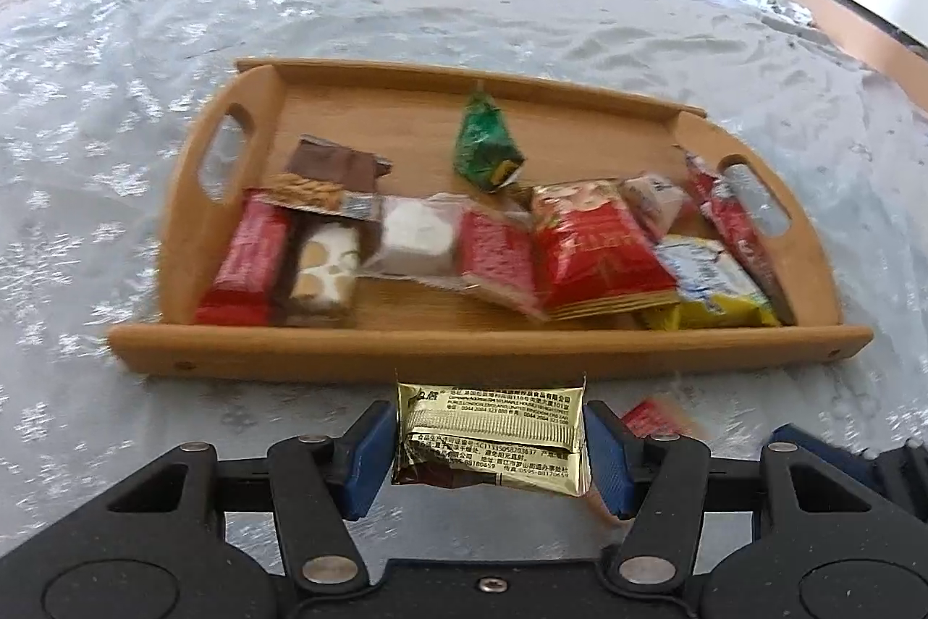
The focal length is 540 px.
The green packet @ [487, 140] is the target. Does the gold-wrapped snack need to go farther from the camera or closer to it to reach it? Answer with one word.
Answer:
farther
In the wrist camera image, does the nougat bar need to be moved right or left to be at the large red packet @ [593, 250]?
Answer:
right
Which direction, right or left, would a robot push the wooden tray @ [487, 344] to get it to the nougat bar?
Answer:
left
